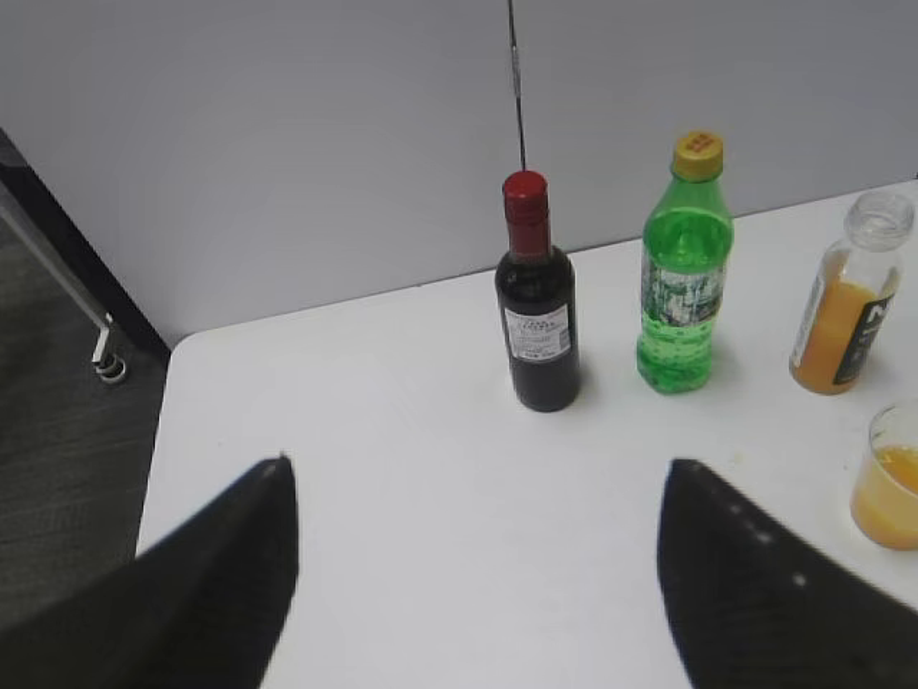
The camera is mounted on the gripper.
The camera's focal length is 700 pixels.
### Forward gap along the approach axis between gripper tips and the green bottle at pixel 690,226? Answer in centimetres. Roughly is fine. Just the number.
36

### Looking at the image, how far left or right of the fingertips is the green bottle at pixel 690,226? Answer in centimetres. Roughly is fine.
15 to the right

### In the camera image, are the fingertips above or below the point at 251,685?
above

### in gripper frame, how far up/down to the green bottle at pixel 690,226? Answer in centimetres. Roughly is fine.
4 down

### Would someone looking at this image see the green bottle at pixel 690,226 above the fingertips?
yes

